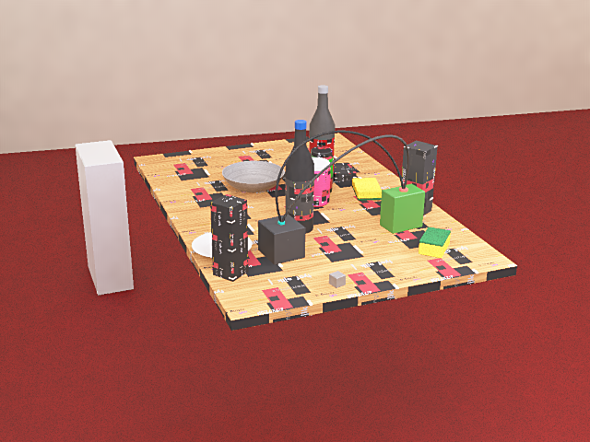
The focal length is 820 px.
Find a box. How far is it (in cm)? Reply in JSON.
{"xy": [421, 169], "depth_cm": 222.9}
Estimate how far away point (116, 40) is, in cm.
505.2
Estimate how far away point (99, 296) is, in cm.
355.1
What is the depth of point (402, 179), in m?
2.279
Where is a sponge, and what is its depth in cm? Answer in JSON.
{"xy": [366, 189], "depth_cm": 240.1}
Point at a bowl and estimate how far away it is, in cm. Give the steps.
Position in the image: (253, 176)
Opposite edges: (224, 176), (277, 176)
Size in the image = 277 - 224 = 53 px
True size ≈ 16.0 cm
Depth = focal length · true size / size in the image = 820 · 16.0 / 53 = 247.5 cm
